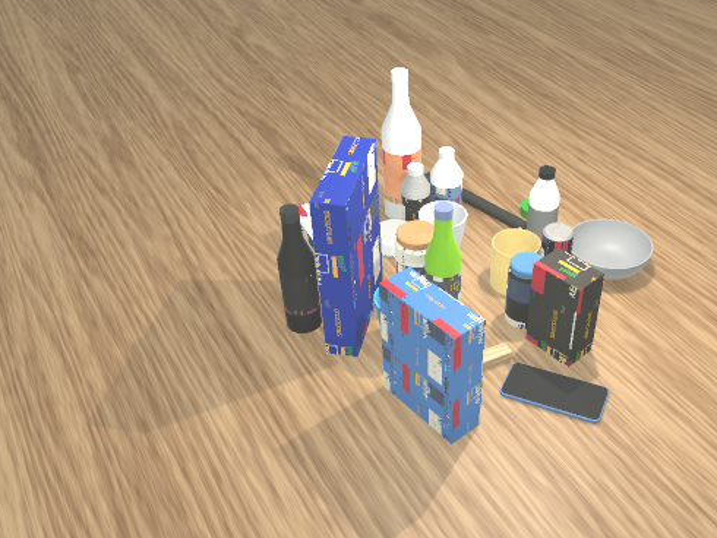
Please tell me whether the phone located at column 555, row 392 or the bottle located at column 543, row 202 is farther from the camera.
the bottle

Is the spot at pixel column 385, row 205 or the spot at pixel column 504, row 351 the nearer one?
the spot at pixel column 504, row 351

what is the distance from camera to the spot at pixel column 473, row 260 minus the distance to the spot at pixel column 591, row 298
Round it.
roughly 0.3m

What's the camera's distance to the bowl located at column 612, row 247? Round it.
roughly 1.5m

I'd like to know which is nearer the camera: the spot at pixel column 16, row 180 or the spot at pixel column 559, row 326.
the spot at pixel column 559, row 326

